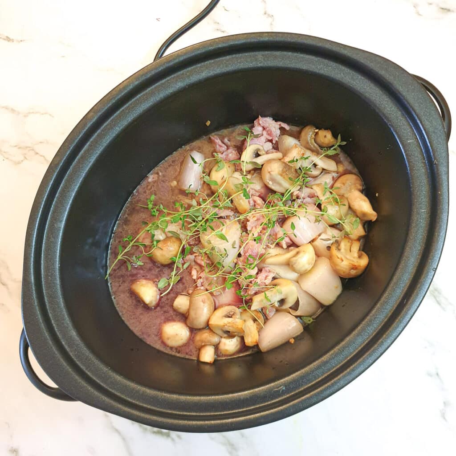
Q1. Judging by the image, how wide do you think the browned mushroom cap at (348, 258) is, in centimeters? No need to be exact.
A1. 3 centimeters, roughly.

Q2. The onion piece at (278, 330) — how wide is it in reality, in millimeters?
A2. Around 24 millimeters across.

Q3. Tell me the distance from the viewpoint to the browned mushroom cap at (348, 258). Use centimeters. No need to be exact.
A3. About 52 centimeters from the camera.

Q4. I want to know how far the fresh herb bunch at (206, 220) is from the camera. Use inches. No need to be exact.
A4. The fresh herb bunch at (206, 220) sits about 21 inches away.

